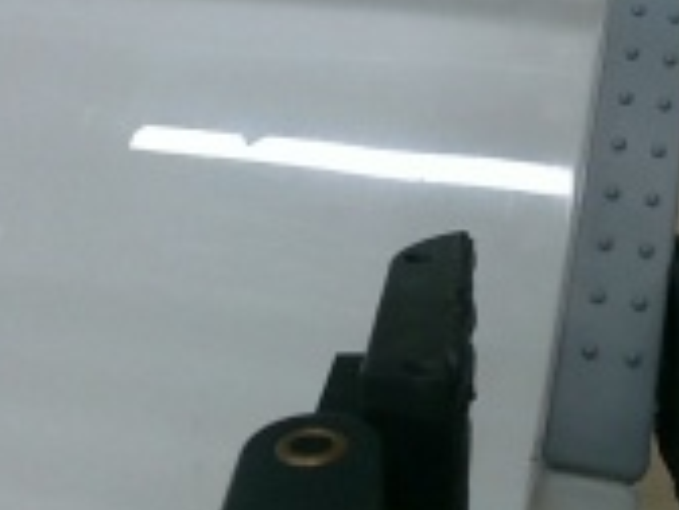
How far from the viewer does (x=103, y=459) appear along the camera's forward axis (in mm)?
193

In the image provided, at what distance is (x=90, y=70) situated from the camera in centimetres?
23.0

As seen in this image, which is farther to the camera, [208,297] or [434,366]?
[208,297]

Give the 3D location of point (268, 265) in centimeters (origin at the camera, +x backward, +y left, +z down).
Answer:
(-19.8, 1.4, 0.2)

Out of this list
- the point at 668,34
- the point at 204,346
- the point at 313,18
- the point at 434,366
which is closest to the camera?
the point at 434,366

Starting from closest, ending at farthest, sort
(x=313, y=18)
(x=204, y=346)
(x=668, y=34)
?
1. (x=668, y=34)
2. (x=204, y=346)
3. (x=313, y=18)

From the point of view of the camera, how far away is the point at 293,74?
213mm

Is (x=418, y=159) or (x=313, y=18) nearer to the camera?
(x=418, y=159)

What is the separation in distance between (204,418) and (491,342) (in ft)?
0.202

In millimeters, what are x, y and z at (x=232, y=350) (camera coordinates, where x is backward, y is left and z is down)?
(-193, 22, 20)

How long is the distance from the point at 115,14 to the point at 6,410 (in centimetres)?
10.1

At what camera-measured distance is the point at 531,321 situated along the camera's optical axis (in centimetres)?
17.6

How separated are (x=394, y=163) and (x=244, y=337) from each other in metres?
0.050

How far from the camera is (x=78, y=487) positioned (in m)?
0.193

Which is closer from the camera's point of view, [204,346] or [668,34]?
[668,34]

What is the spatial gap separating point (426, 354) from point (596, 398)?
0.063ft

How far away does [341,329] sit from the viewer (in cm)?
18.7

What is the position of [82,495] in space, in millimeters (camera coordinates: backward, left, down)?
(-192, 51, 49)

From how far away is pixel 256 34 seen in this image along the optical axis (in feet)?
0.722

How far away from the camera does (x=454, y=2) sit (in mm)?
207

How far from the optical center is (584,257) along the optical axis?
0.291ft

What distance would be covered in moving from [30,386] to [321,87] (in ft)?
0.302

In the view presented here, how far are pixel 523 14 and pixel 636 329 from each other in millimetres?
133
